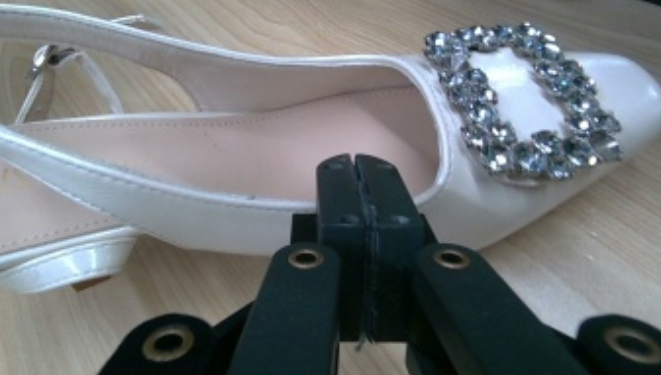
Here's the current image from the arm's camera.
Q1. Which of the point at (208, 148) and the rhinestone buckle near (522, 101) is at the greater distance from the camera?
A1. The point at (208, 148)

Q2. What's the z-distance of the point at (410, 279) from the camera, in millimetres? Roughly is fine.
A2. 76 mm

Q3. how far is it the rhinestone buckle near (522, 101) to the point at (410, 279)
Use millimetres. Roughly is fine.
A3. 68 mm

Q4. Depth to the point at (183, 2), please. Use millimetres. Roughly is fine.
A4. 252 mm

